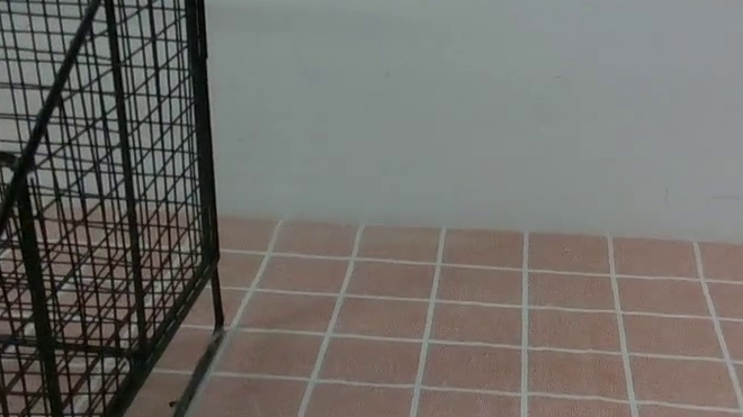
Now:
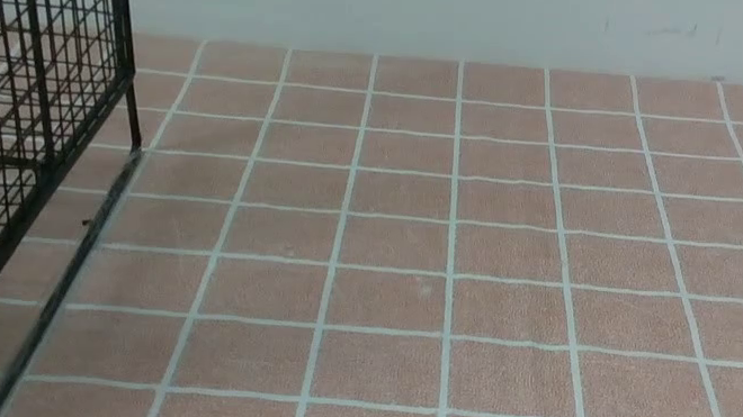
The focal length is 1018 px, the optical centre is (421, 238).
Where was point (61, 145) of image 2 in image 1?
[152, 332]
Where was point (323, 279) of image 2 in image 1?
out of view
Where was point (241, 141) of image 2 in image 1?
[317, 316]
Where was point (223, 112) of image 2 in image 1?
[300, 290]
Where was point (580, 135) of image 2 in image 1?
[646, 302]
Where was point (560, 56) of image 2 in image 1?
[622, 224]
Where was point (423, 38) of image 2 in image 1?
[489, 211]
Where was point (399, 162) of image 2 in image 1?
[469, 334]
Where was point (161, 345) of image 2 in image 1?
out of view
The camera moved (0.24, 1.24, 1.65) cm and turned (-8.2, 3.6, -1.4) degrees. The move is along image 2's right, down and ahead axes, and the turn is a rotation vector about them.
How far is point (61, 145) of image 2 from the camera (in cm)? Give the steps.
In image 1: (152, 332)
Lens distortion: small
Without the rotation = (152, 332) rotated by (8.2, -3.6, 1.4) degrees = (83, 179)
Parallax in y = 179 − 145 = 34 px
Pixels from centre = 179 − 238 = -59 px
Depth = (focal length × move down − pixels from centre × move ahead) ÷ parallax = (1018 × 1.24 − (-59) × 1.65) ÷ 34 = (1262.32 − (-97.35)) ÷ 34 = 1359.67 ÷ 34 = 40.0 cm
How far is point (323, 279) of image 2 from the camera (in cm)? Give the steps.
In image 1: out of view, so can't triangulate
Depth ≈ 41.2 cm
